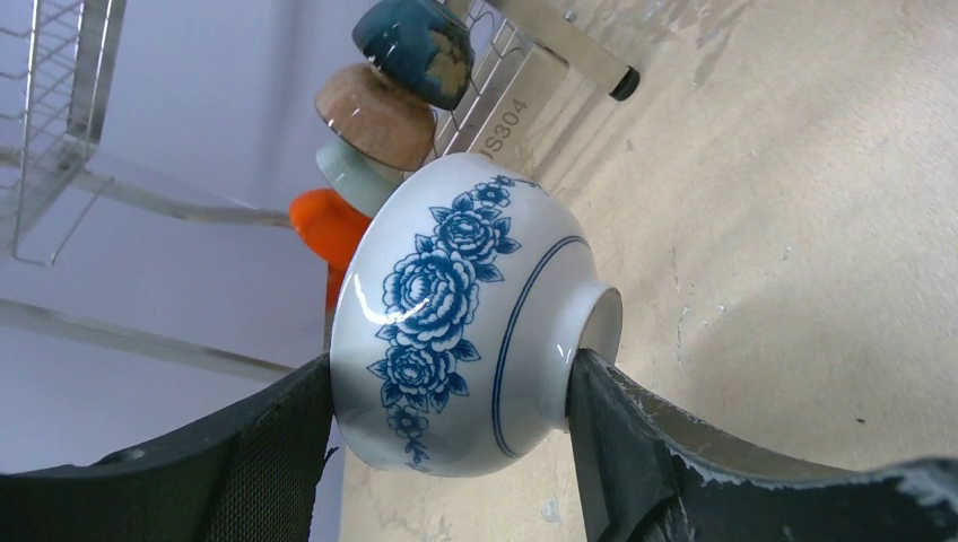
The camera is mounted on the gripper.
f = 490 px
[INFO] the blue-patterned bowl at (x=473, y=304) camera distance: 12.7 cm.
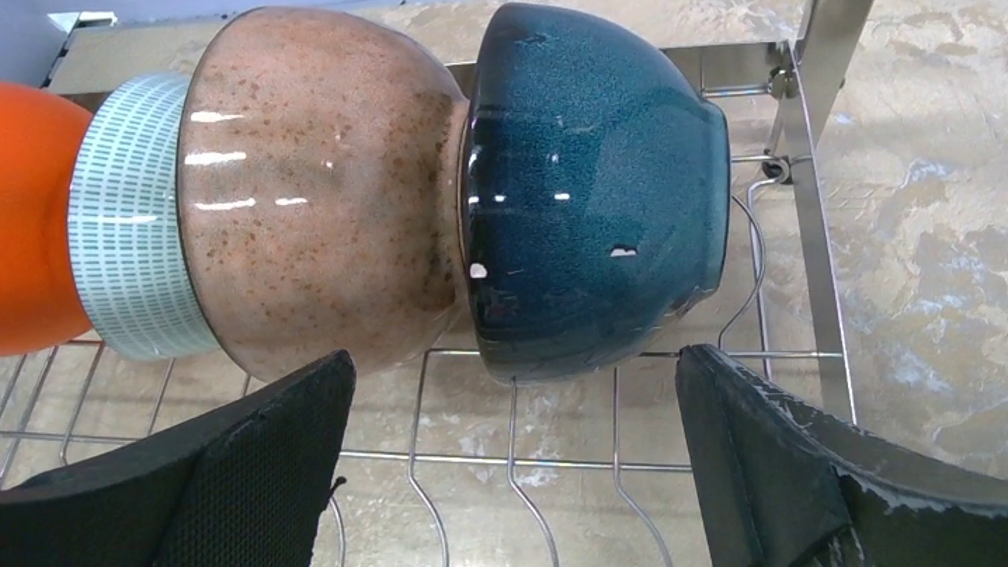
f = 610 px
[INFO] the orange bowl at (x=20, y=127) camera distance: 22.6 cm.
